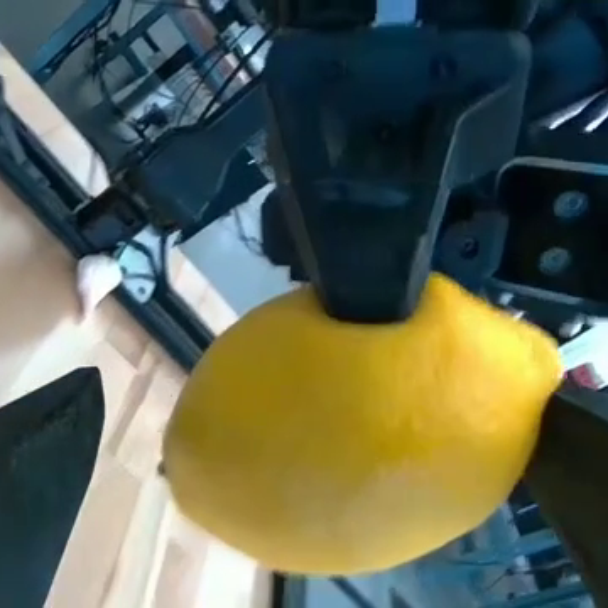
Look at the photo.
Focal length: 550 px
<question>the lemon at pixel (x=350, y=433), width
Use inches.</question>
<answer>2.2 inches</answer>
<question>What's the distance to the lemon at pixel (x=350, y=433) from the camera position? Use inches.</question>
<answer>3.4 inches</answer>
